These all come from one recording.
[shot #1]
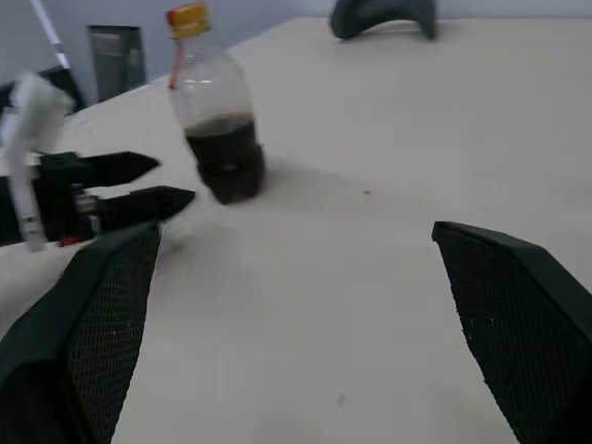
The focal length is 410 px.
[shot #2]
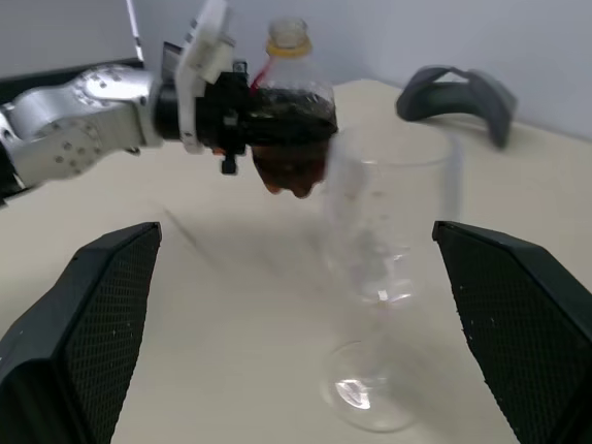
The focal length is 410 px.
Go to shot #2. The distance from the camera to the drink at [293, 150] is thirty-one centimetres.
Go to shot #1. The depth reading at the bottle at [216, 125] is thirty-one centimetres.
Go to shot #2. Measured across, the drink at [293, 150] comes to six centimetres.
